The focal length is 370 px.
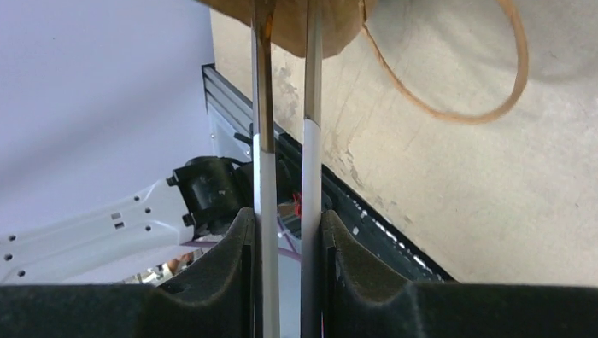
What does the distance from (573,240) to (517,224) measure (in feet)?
0.10

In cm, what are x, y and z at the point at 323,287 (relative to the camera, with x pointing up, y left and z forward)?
(-3.7, -0.8, 11.5)

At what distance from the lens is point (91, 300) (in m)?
0.03

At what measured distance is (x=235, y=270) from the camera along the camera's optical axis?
8.3cm

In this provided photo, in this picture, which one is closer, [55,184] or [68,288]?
[68,288]

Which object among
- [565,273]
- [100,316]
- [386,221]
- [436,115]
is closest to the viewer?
[100,316]

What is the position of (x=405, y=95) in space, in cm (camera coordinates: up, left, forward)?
(5.6, -8.1, 28.3)

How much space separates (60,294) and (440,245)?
305 mm

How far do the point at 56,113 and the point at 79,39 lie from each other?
123 mm

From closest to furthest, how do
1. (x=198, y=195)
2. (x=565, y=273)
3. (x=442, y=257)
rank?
(x=565, y=273) → (x=442, y=257) → (x=198, y=195)

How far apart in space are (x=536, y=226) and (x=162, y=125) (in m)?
0.61

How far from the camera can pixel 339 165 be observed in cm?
39.2

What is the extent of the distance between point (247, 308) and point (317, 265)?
3.3 centimetres

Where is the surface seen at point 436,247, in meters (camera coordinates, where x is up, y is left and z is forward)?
(-0.065, -0.114, 0.305)

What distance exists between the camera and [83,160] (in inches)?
24.73

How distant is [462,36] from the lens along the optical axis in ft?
0.76

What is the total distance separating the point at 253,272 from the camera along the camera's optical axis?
0.333ft

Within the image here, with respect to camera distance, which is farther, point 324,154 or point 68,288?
point 324,154

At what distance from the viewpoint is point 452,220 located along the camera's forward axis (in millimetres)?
282

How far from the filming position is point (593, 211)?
19.6 cm

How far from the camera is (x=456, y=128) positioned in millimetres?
255

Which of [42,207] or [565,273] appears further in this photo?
[42,207]

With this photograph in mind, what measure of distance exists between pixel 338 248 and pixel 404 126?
0.710 ft
